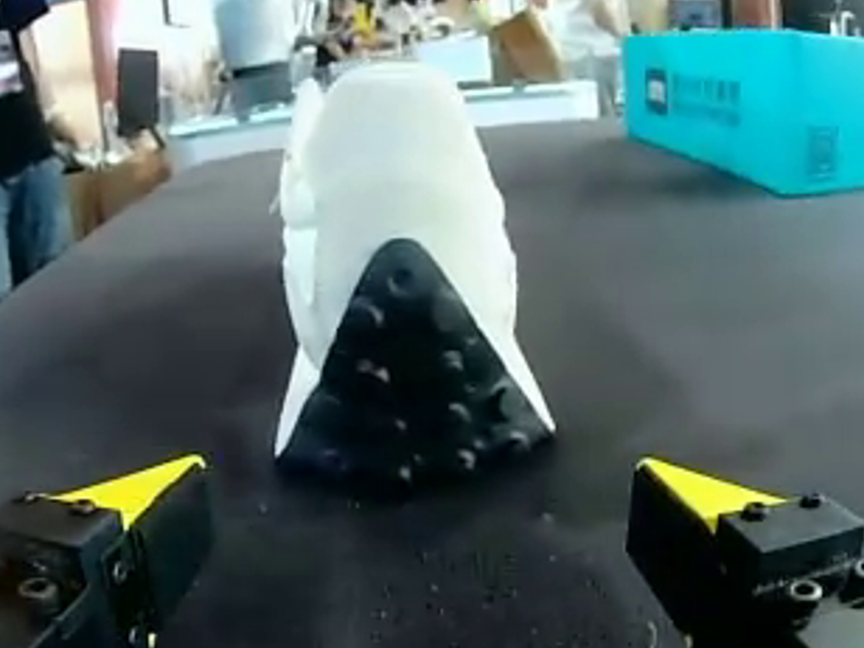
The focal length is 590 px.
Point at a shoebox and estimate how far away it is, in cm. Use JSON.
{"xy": [809, 113], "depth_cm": 40.4}
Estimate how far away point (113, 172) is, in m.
1.795
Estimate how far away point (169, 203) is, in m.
0.644
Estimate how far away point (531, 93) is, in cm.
144.5
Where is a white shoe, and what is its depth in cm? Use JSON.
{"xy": [410, 391], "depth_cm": 15.7}
